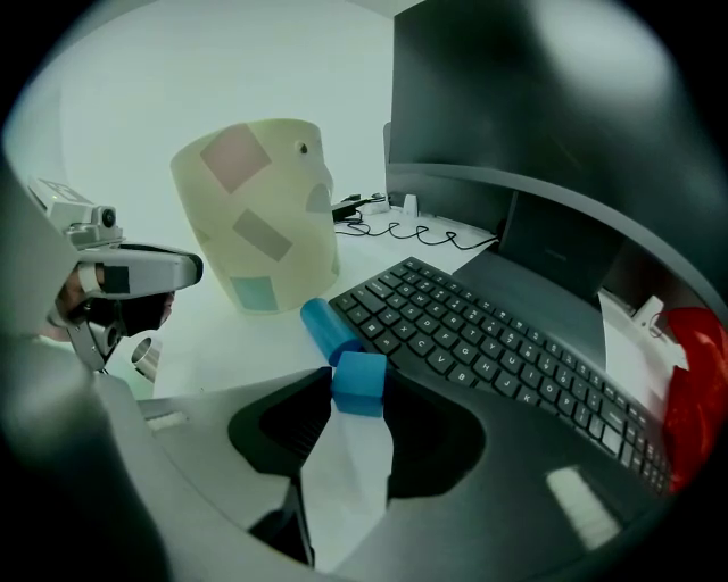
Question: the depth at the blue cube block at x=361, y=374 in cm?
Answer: 10.0 centimeters

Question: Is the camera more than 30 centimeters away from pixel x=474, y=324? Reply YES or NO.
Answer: NO

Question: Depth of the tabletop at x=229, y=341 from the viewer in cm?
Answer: 15.7 centimeters

